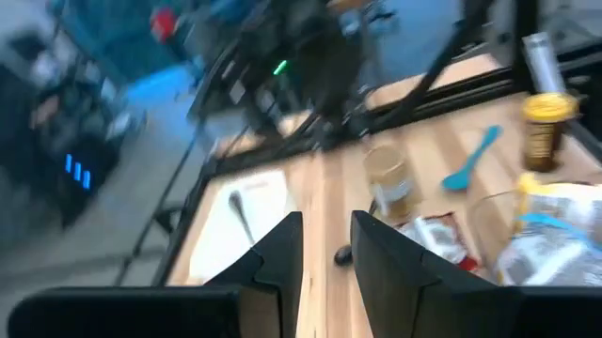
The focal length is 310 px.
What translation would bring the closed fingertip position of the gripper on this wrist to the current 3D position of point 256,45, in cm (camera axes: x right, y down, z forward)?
(-5.5, -14.1, 18.2)

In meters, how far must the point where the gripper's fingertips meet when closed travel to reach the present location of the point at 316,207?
0.469

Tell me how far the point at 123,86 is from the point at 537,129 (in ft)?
16.439

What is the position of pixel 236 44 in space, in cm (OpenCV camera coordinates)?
(-6.3, -12.1, 28.7)

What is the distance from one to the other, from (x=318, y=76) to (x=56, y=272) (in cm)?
310.1

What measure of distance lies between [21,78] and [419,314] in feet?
14.080

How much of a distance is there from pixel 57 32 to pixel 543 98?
4.810m

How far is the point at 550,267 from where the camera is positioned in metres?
0.255

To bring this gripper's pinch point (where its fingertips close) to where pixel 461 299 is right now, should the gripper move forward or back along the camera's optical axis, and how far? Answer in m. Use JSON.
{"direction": "back", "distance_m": 0.064}

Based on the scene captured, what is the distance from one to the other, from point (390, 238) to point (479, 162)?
497mm

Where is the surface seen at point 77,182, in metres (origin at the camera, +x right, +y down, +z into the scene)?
(-2.404, 0.114, 3.216)

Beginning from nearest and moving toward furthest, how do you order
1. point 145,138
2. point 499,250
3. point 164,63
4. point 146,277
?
point 499,250
point 146,277
point 145,138
point 164,63

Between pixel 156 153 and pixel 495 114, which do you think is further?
pixel 156 153

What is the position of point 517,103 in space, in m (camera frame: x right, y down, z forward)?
(0.401, -0.128, 0.562)

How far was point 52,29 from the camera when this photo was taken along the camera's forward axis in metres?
3.545

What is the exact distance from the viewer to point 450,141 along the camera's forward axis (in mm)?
562

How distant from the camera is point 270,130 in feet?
1.080

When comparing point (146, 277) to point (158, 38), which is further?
point (158, 38)

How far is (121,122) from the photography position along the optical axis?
415.6cm

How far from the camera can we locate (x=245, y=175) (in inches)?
29.75

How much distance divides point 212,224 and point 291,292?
49.9 cm

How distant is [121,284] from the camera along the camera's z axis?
201.3 cm

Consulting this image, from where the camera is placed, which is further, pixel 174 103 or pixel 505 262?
pixel 174 103

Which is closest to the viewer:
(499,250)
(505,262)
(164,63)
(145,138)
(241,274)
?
(241,274)

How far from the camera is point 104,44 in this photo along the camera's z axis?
4.021 m

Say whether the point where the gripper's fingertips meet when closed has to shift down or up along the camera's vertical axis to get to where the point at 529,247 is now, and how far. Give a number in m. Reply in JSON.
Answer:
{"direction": "down", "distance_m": 0.051}

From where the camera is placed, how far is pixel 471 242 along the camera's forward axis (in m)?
0.409
